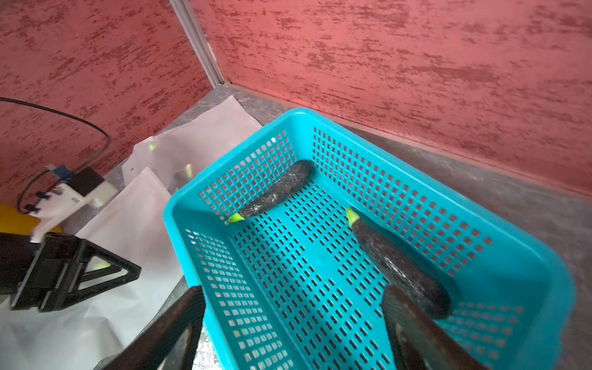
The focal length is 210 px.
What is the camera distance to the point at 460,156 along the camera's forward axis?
36.6cm

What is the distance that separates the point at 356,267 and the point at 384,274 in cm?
3.6

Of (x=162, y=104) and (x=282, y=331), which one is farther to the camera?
(x=162, y=104)

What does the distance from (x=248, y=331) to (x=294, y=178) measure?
0.210 m

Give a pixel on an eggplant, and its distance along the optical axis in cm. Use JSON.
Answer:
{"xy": [400, 266], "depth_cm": 24.6}

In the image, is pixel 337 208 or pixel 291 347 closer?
pixel 291 347

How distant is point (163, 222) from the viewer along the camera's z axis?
1.333ft

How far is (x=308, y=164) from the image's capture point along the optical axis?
364 millimetres

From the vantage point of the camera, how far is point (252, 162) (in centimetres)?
33.8

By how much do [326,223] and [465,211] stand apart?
0.181 meters

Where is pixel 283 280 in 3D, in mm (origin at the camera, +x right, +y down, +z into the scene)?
(-13, 133, 299)

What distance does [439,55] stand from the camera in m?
0.293

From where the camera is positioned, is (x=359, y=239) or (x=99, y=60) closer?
(x=359, y=239)

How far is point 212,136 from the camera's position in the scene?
514mm

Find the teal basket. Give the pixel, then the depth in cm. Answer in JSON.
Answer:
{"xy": [528, 256], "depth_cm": 17.7}

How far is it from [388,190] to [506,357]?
164 mm

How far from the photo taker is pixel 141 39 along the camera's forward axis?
0.537 metres

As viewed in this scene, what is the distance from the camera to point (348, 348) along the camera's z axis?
9.58 inches

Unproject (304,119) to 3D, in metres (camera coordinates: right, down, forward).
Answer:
(0.020, -0.095, 0.343)
